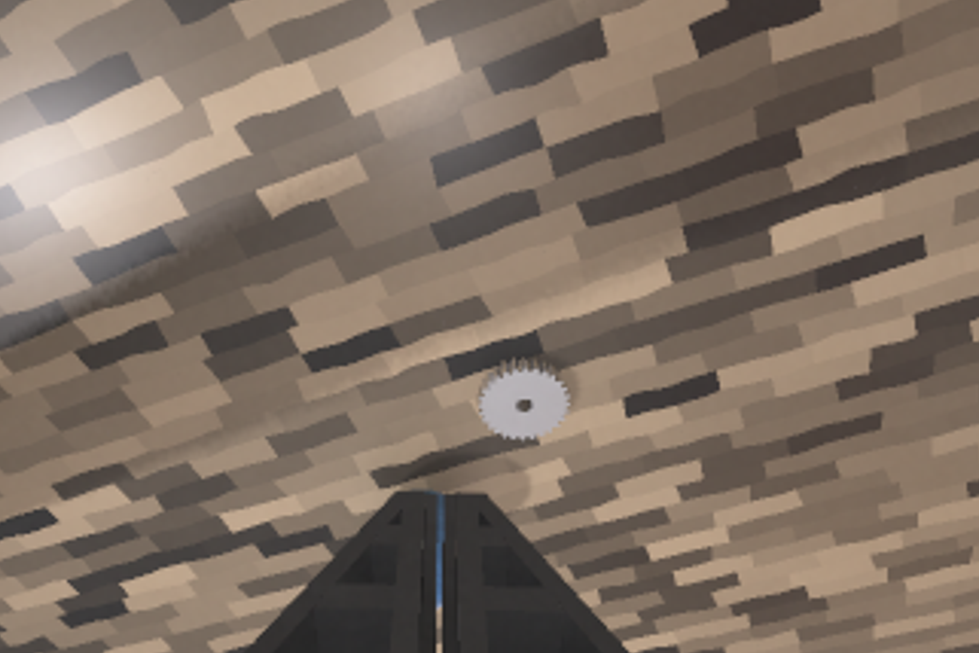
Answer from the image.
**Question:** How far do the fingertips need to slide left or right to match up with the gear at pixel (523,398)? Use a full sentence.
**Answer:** In the left-right direction, the gear at pixel (523,398) is displaced from the claw by 3.9 cm to the right.

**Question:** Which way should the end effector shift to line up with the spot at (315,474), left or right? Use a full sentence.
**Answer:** To grasp the spot at (315,474), the jaws have to slide left.

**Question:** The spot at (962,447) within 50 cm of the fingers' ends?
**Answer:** yes

